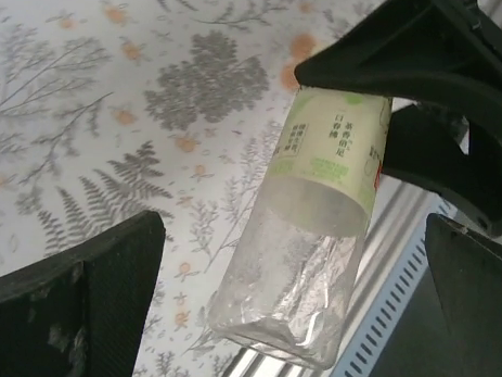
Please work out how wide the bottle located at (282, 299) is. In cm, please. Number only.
5.5
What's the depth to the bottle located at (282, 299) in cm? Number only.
18.3
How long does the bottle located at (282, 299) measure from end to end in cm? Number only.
13.1
